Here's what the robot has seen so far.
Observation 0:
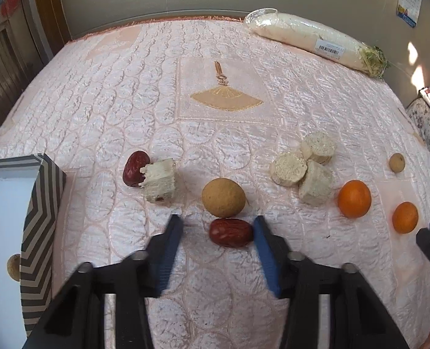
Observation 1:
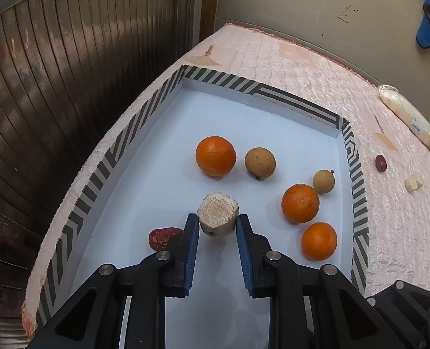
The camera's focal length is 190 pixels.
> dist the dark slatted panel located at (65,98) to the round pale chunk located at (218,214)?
approx. 30.4 cm
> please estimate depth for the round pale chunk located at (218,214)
approx. 11.4 cm
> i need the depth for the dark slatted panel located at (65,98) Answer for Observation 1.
approx. 21.7 cm
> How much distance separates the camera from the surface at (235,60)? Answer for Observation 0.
approx. 23.2 cm
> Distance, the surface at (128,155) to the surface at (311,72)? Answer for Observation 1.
approx. 38.8 cm
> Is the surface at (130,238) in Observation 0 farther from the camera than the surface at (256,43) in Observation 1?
nope
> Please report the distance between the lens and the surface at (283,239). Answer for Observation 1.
approx. 14.4 cm
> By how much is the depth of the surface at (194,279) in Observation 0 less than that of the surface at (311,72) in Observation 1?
21.9 cm
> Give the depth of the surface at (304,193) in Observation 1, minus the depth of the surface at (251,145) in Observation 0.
-2.7 cm
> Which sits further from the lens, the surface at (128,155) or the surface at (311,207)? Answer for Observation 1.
the surface at (128,155)
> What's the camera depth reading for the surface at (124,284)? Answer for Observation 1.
approx. 6.3 cm
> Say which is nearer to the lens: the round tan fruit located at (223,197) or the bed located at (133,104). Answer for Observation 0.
the round tan fruit
